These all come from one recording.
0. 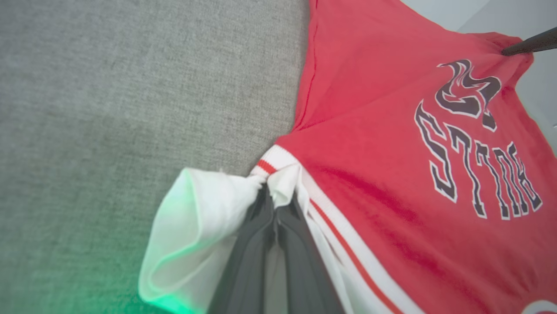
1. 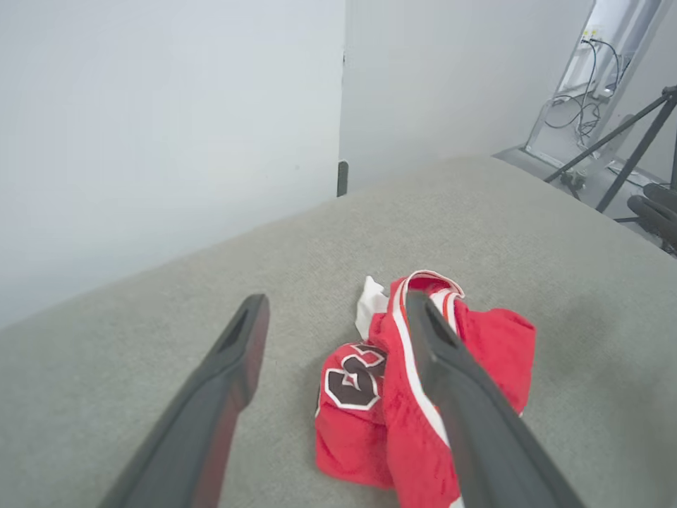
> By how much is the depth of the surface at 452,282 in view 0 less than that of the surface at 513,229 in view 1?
0.322 m
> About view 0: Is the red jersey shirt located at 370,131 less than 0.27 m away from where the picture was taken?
yes
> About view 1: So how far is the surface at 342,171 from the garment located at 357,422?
0.656 m
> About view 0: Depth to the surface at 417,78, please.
0.162 m
